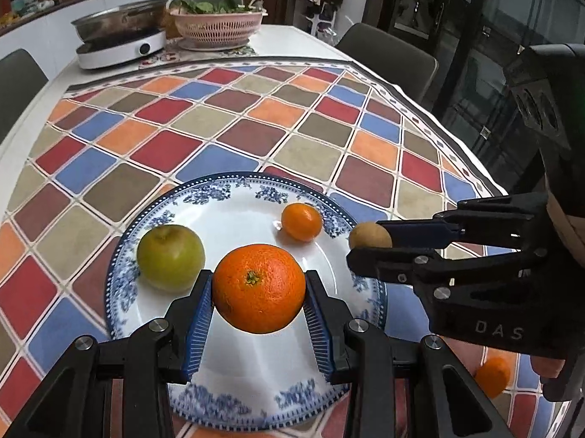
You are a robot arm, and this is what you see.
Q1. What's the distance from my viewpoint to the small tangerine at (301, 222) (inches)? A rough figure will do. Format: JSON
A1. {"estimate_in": 8}

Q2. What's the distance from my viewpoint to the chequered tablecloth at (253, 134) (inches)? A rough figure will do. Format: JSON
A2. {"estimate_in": 13}

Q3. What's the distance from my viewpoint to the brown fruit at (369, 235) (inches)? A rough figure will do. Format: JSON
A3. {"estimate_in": 5}

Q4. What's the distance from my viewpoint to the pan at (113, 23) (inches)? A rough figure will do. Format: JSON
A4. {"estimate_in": 16}

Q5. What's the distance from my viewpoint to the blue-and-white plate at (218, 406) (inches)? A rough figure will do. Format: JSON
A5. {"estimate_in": 5}

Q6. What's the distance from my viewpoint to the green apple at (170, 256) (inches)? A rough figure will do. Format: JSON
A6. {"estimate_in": 6}

